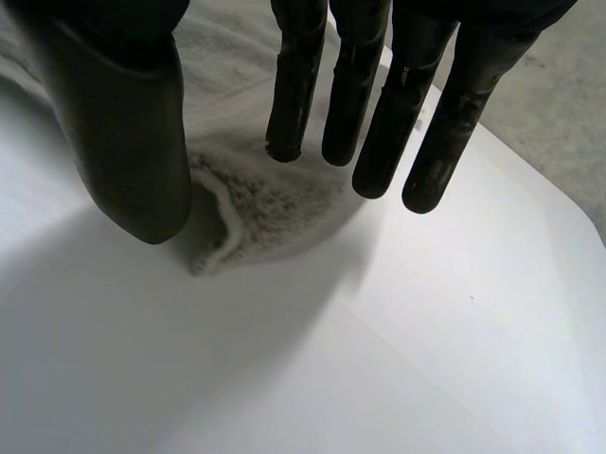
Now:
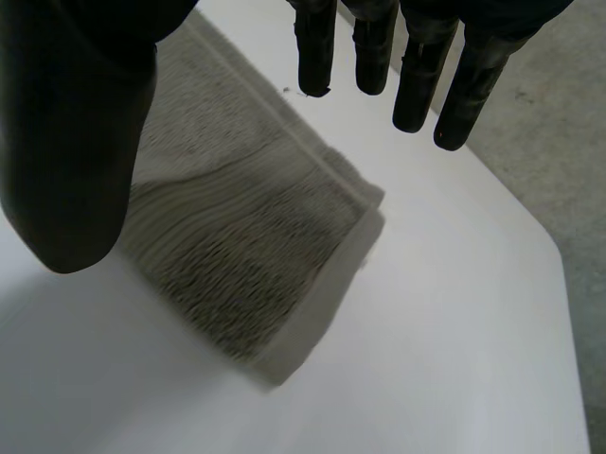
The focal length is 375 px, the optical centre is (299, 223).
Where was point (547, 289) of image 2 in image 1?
[595, 257]
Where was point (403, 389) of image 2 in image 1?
[491, 368]
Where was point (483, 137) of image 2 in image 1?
[494, 110]
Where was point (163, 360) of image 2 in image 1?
[208, 351]
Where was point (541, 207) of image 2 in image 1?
[564, 177]
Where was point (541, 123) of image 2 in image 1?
[554, 87]
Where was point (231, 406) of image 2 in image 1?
[302, 404]
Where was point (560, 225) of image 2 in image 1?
[587, 193]
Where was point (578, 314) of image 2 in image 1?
out of view
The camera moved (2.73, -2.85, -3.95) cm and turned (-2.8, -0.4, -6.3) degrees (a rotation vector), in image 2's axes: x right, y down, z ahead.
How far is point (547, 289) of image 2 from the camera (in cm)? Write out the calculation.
In image 1: (595, 257)
Lens distortion: small
Corrected for the turn = (595, 257) rotated by (2.8, 0.4, 6.3) degrees = (593, 271)
Disparity in x = 593 - 547 = 46 px
Pixels from centre = 593 - 299 = 294 px
Depth = (focal length * move right - pixels from centre * move ahead) / disparity = (375 * 2.73 - 294 * (-3.95)) / 46 = (1023.75 - (-1161.3)) / 46 = 2185.05 / 46 = 47.5 cm
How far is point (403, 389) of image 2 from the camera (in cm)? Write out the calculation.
In image 1: (491, 368)
Lens distortion: small
Corrected for the turn = (491, 368) rotated by (2.8, 0.4, 6.3) degrees = (475, 368)
Disparity in x = 475 - 403 = 72 px
Pixels from centre = 475 - 299 = 176 px
Depth = (focal length * move right - pixels from centre * move ahead) / disparity = (375 * 2.73 - 176 * (-3.95)) / 72 = (1023.75 - (-695.2)) / 72 = 1718.95 / 72 = 23.9 cm
